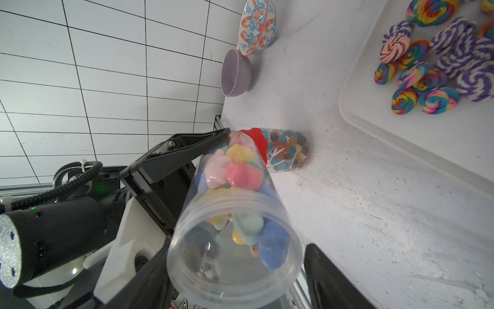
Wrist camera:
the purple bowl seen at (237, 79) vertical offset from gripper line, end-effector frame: 5 cm up
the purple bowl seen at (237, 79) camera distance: 43 cm
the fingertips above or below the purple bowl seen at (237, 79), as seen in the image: below
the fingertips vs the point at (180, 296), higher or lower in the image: higher
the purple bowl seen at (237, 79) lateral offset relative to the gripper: 1 cm left
